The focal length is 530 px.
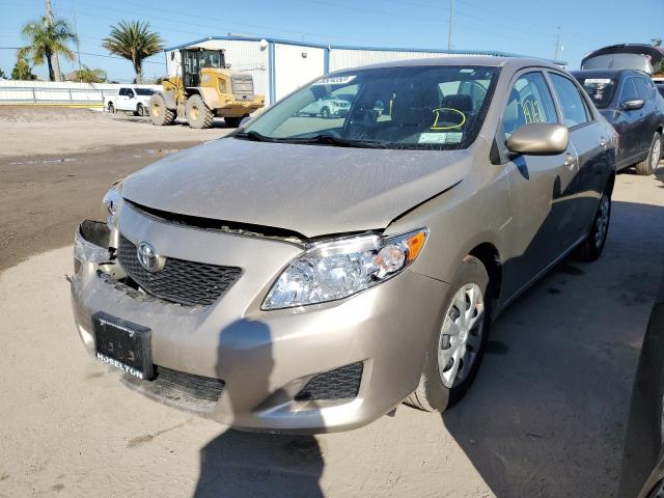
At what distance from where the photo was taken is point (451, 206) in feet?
7.05

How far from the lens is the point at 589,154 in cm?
375

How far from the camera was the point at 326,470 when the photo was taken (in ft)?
7.00

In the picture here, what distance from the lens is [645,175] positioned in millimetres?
8875

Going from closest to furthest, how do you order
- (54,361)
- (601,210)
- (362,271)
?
(362,271) → (54,361) → (601,210)

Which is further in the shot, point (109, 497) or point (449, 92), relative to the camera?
point (449, 92)

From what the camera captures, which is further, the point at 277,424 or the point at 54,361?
the point at 54,361

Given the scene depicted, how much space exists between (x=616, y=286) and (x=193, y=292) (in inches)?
134

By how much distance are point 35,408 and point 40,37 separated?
151 ft

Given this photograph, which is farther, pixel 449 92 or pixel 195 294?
pixel 449 92

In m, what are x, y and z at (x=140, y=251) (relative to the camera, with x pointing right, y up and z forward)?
(-0.77, -0.01, 2.13)

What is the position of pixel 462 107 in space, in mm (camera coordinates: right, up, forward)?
(698, 760, 2830)

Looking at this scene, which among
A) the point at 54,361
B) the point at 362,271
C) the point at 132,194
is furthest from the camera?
the point at 54,361

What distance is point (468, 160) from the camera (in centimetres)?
239

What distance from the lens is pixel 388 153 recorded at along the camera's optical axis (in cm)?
257

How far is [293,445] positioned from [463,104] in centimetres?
194

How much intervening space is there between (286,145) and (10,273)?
2.87 m

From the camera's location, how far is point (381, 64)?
3607 millimetres

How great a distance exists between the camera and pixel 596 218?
4.30 meters

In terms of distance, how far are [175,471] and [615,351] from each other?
2.48 meters

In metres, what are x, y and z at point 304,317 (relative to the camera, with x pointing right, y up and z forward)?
(-0.09, -0.24, 1.81)

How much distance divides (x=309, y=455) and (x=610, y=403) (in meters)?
1.49

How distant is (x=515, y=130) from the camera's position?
9.29 feet
